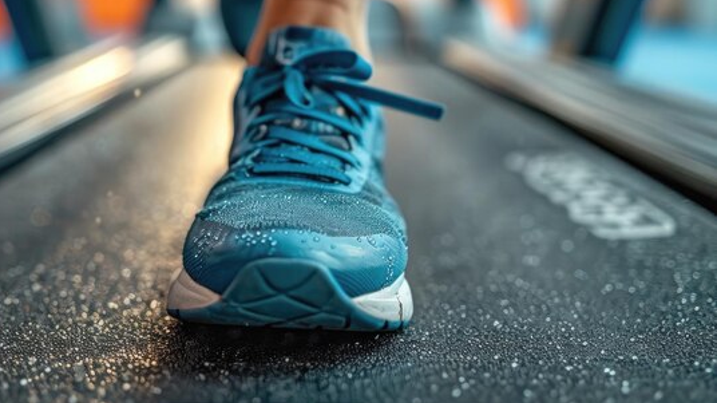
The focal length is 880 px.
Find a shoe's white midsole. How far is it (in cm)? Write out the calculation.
Position in the image: (365, 303)
Opposite edges: (167, 292), (411, 303)
Apparent size = sqrt((411 - 167)^2 + (303 - 292)^2) = 244 px
True size ≈ 11.0 cm
Depth = focal length * true size / apparent size = 880 * 11.0 / 244 = 39.7 cm
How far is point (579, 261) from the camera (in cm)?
48.0
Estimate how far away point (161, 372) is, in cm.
37.0
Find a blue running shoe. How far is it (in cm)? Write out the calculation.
Position in the image: (301, 201)
Opposite edges: (280, 324), (331, 30)
Apparent size = sqrt((331 - 280)^2 + (324 - 30)^2) = 298 px
True size ≈ 13.8 cm
Depth = focal length * true size / apparent size = 880 * 13.8 / 298 = 40.8 cm
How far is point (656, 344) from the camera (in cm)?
39.2
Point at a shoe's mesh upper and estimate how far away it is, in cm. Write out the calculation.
Position in the image: (306, 209)
Opposite edges: (208, 204), (397, 214)
Apparent size = sqrt((397 - 208)^2 + (214 - 204)^2) = 189 px
True size ≈ 8.7 cm
Depth = focal length * true size / apparent size = 880 * 8.7 / 189 = 40.5 cm
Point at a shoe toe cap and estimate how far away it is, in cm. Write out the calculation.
Position in the image: (306, 245)
Opposite edges: (186, 248), (405, 259)
Apparent size = sqrt((405 - 186)^2 + (259 - 248)^2) = 219 px
True size ≈ 9.5 cm
Depth = focal length * true size / apparent size = 880 * 9.5 / 219 = 38.2 cm
